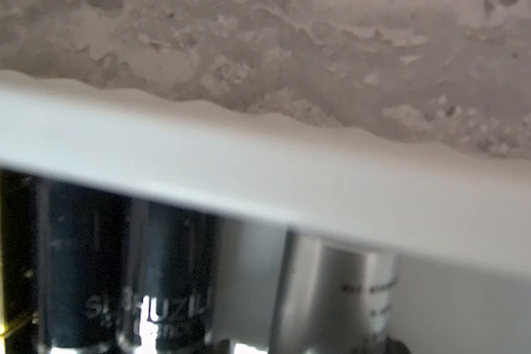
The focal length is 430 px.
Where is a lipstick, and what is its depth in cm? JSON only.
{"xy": [82, 213], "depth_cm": 8.7}
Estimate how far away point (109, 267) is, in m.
0.09
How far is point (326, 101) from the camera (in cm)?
9.5
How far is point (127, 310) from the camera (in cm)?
8.8
